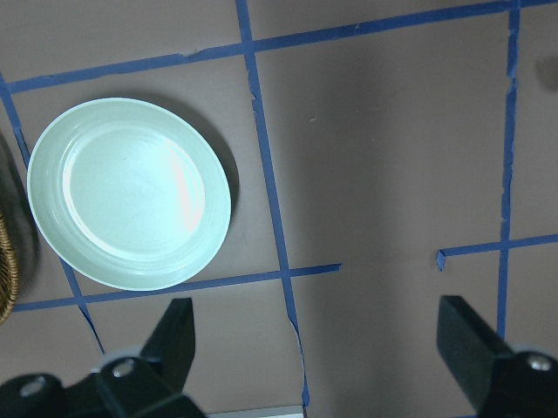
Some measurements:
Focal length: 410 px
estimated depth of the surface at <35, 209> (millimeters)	401
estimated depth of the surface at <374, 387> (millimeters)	508
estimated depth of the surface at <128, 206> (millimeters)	419
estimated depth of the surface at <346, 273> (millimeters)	452
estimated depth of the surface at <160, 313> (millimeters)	474
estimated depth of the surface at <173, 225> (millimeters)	425
